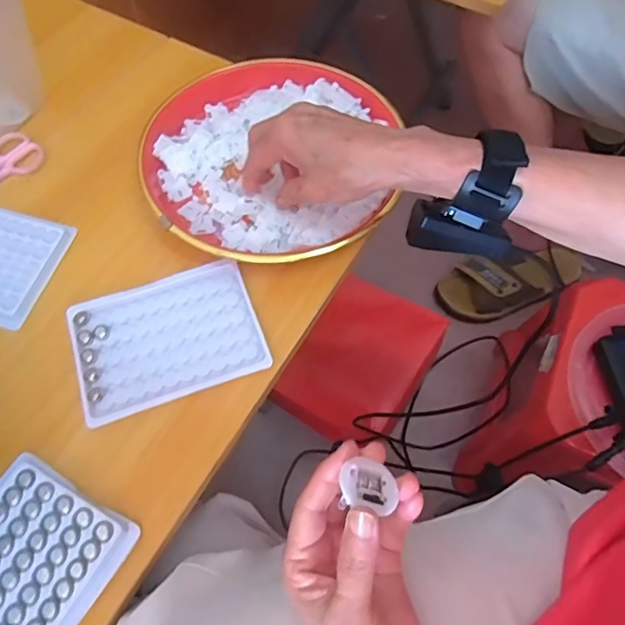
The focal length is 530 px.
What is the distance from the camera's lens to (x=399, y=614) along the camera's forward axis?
284 mm

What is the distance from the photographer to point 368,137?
1.101 feet

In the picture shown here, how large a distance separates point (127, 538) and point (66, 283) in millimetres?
220

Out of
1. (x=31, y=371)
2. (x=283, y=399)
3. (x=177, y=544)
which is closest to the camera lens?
(x=177, y=544)

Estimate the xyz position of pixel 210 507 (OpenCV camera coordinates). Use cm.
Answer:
(-7.7, 14.7, 40.0)

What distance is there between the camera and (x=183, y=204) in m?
0.44

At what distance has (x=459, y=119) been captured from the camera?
121.7 centimetres

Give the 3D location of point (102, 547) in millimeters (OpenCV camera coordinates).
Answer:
(-123, 138, 310)

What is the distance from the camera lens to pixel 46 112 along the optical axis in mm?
475

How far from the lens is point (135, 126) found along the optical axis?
0.48 m

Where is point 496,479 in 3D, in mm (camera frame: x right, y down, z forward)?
(196, 178, 567)

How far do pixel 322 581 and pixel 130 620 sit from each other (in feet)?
0.36

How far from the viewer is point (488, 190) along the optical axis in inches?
12.80

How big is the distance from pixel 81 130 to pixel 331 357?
506 mm

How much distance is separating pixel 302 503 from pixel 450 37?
1.05m

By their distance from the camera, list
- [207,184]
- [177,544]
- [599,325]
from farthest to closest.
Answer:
1. [599,325]
2. [207,184]
3. [177,544]

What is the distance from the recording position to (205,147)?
1.480 feet

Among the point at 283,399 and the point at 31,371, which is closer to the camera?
the point at 31,371

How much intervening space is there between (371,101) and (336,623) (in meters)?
0.40

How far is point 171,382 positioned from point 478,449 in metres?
0.50

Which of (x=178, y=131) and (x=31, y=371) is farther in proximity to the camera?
(x=178, y=131)

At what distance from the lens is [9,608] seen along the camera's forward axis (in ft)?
0.97

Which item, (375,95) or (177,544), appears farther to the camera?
(375,95)
